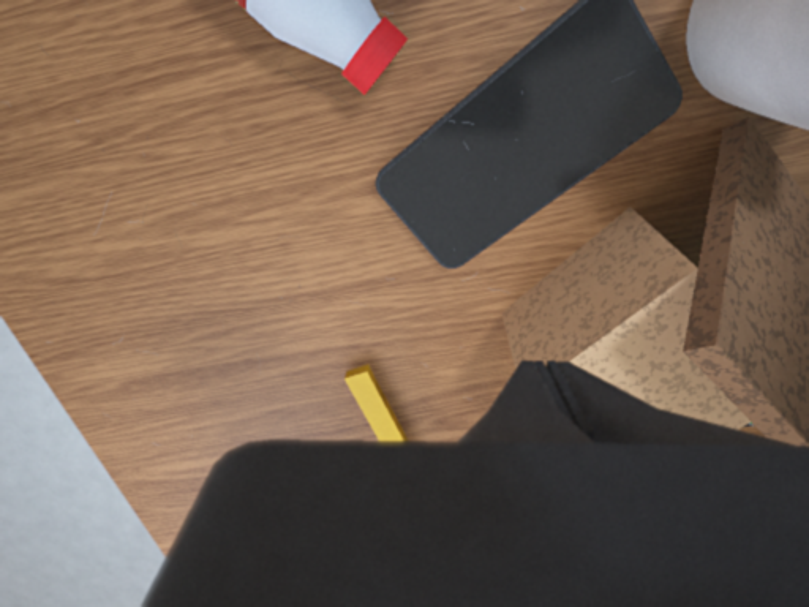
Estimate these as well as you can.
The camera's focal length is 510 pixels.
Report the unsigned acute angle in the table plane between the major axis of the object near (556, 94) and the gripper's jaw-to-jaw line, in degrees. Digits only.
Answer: 41
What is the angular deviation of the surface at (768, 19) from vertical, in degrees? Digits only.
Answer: 1
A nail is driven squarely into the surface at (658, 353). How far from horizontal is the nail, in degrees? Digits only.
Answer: 90
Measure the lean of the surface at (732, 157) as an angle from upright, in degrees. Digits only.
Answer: 0
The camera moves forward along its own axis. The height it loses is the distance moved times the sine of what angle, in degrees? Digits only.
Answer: 61
